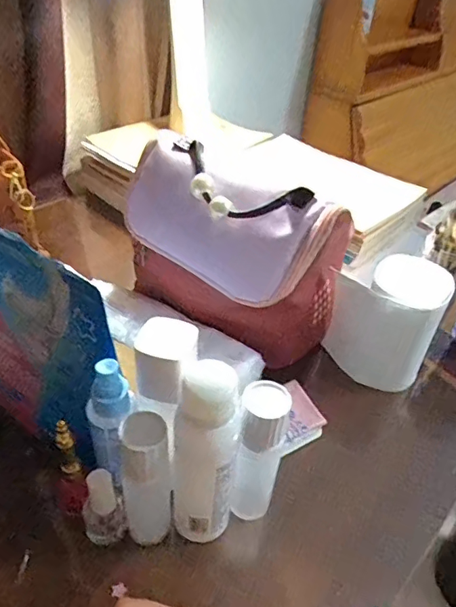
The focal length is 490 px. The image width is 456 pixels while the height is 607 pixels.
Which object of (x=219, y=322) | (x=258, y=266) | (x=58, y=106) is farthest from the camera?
(x=58, y=106)

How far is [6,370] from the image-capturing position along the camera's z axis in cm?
45.1

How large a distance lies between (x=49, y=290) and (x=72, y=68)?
0.507m

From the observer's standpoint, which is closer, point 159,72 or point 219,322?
point 219,322

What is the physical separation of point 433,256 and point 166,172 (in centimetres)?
29.8

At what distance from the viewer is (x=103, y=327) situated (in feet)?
1.173

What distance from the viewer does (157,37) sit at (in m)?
0.793

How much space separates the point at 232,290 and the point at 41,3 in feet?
1.579

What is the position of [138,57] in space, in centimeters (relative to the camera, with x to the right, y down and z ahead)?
(-14.9, -41.0, 81.5)

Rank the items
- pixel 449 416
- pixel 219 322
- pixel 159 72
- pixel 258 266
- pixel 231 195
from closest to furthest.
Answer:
pixel 258 266 → pixel 219 322 → pixel 449 416 → pixel 159 72 → pixel 231 195

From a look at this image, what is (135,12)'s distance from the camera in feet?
2.500

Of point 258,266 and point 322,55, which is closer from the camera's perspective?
point 258,266

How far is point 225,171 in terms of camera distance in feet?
3.411

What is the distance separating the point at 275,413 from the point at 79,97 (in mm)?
659

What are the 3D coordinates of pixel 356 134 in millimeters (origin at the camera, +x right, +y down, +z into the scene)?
(344, -456, 1321)

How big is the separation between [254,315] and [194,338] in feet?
0.581

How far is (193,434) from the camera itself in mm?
313

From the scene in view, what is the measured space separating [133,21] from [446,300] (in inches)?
25.49

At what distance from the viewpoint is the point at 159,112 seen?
2.938ft

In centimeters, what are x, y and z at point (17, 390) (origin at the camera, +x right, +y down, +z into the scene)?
(-19.3, 7.9, 44.4)

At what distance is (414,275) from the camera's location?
1.662 ft

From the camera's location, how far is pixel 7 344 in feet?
1.458

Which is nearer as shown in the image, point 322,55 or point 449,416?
point 449,416
